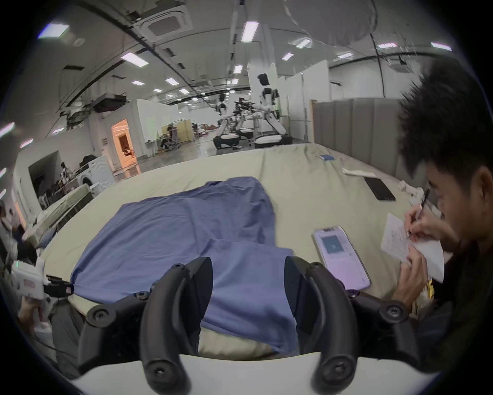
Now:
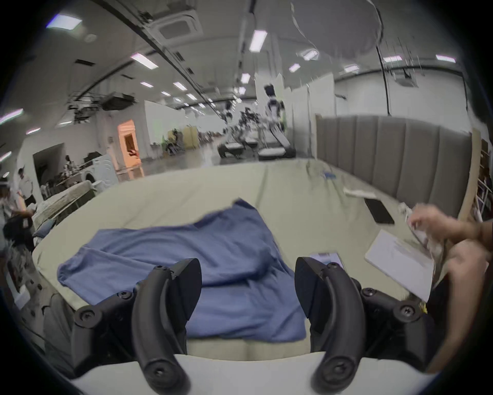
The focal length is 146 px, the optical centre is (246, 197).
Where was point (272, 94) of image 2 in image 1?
[266, 83]
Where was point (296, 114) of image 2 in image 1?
[291, 102]
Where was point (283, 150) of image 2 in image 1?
[279, 137]
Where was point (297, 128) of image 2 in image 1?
[293, 115]
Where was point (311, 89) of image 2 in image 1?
[305, 76]
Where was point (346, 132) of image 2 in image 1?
[343, 115]
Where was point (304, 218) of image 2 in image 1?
[305, 197]
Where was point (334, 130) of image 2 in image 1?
[330, 114]
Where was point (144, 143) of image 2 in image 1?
[139, 142]
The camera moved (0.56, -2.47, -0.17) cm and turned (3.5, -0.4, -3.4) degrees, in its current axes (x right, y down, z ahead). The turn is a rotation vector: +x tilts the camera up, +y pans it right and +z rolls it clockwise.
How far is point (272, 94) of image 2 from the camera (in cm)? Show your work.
Same point in image 1: (266, 83)
Lens distortion: too large to triangulate
Depth by eye ~ 219.8 cm
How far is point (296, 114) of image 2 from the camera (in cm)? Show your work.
Same point in image 1: (291, 102)
Lens distortion: too large to triangulate
Depth by eye ~ 349.1 cm
